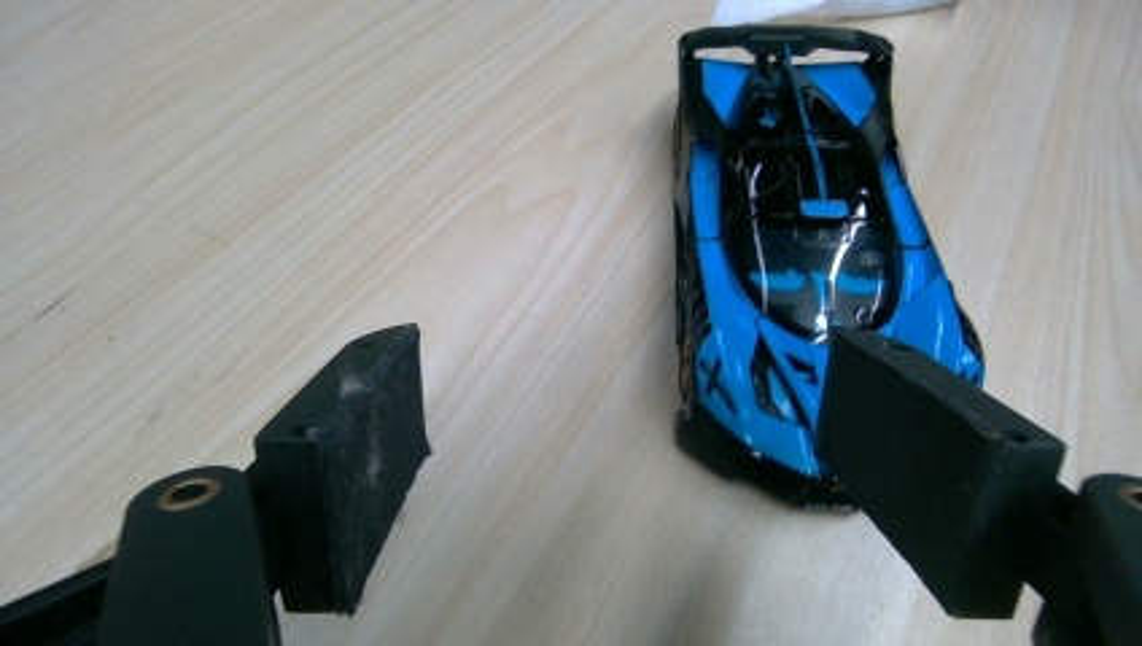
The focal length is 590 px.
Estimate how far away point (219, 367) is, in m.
0.164
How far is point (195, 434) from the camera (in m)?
0.153
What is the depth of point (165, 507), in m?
0.061
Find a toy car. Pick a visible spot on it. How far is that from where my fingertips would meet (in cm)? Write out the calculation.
Where the fingertips would meet: at (620, 362), depth ≈ 11.4 cm
Toy car: at (806, 257), depth ≈ 14.5 cm
Ahead = object depth - fingertip depth = 14.5 - 11.4 = 3.1 cm
Right of the fingertips ≈ 4.9 cm
Down from the fingertips ≈ -2.4 cm
Total distance = sqrt(ahead^2 + right^2 + down^2) = sqrt(3.1^2 + 4.9^2 + (-2.4)^2) = 6.3 cm
